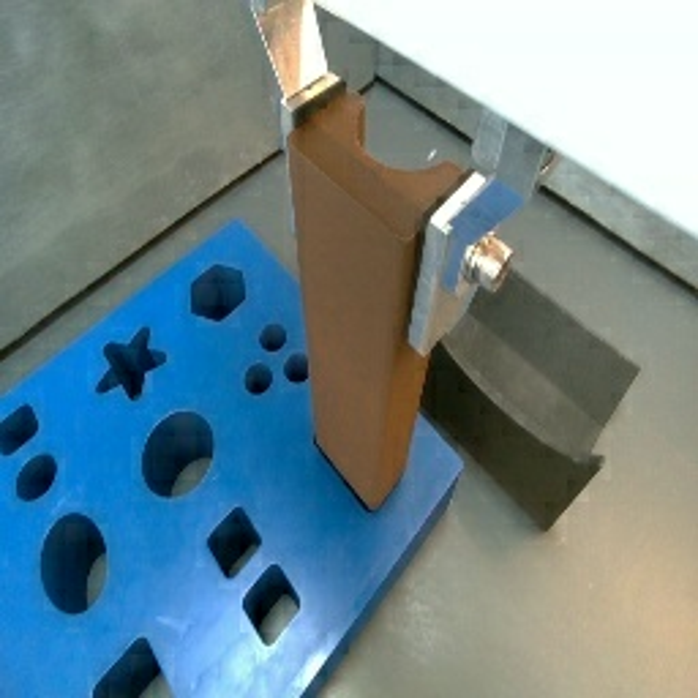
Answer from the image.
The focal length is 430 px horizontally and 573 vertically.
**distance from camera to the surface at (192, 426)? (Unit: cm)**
Somewhere near 27.4cm.

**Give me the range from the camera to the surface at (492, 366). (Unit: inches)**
13.0in.

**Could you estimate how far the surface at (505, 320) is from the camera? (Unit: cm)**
Somewhere near 34.0cm.

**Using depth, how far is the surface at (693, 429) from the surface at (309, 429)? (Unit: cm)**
Around 28.3cm, point to point.

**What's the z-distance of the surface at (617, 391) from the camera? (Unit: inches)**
The surface at (617, 391) sits about 11.8in away.

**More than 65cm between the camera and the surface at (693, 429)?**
no

